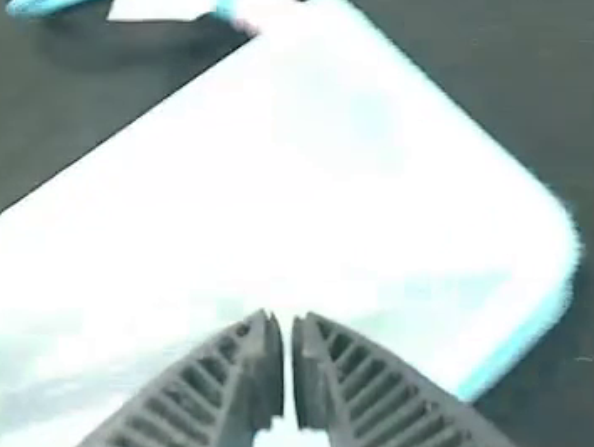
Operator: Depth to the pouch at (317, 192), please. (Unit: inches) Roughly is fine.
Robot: It's roughly 10 in from the lens.
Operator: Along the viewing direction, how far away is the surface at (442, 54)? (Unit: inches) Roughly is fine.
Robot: Its depth is about 11 in.
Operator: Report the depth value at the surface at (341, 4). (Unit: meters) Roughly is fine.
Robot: Looks like 0.29 m.
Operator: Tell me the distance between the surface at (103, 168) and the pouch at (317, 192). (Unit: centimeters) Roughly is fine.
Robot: Looks like 7 cm.
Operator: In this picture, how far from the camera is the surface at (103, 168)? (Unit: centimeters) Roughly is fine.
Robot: About 26 cm.
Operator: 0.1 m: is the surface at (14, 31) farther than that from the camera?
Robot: yes
